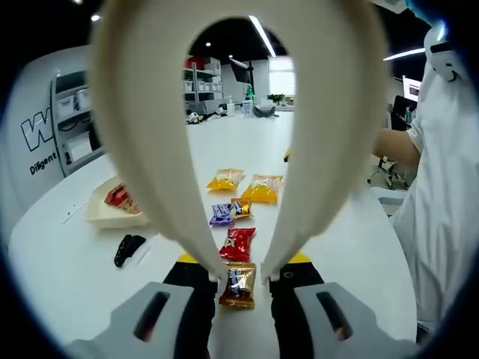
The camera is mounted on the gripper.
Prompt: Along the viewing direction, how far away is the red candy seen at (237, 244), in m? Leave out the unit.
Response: 0.14

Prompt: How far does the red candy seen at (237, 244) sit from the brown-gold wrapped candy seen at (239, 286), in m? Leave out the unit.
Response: 0.04

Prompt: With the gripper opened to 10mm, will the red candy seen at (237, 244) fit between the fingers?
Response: No

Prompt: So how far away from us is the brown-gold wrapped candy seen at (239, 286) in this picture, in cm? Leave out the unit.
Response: 11

